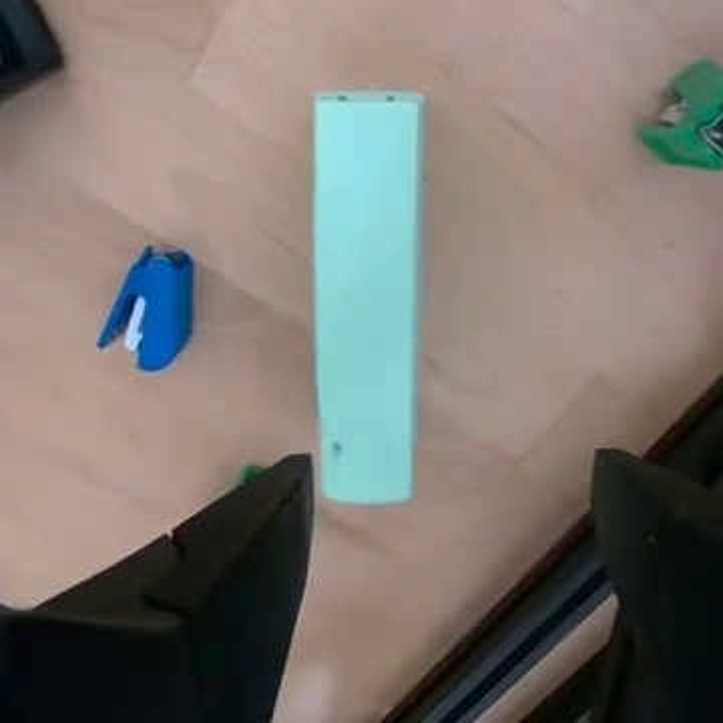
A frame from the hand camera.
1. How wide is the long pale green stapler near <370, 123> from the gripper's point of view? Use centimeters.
2.7 cm
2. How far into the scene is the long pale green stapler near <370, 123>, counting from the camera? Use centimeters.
It's 16.3 cm away.
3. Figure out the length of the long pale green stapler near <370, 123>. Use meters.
0.112 m.
